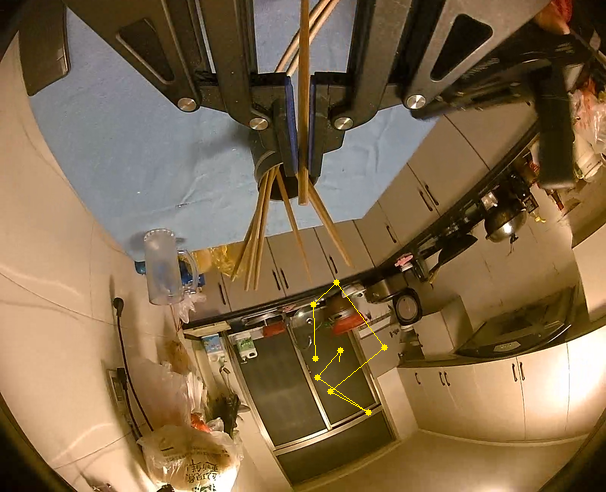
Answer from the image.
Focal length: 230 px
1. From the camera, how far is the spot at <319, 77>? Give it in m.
0.07 m.
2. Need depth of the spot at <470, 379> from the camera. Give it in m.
1.04 m.
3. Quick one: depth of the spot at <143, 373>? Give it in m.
0.42 m.
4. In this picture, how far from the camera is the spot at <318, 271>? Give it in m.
1.60 m.
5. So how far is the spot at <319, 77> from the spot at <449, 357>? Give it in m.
1.96 m.
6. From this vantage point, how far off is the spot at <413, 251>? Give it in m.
1.48 m.
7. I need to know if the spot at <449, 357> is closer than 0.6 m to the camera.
No.
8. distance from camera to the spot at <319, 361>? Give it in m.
1.87 m.
